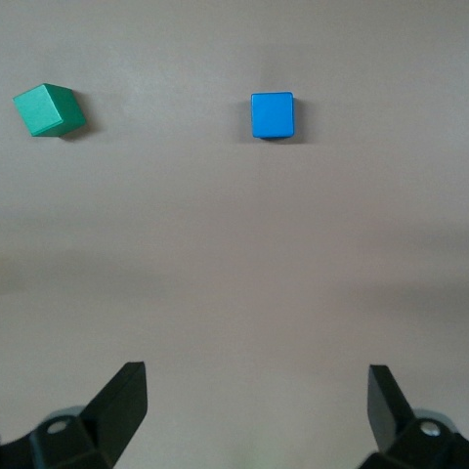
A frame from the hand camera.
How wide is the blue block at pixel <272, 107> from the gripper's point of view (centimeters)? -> 4.8 cm wide.
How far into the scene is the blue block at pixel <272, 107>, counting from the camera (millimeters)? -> The blue block at pixel <272, 107> sits about 437 mm away.
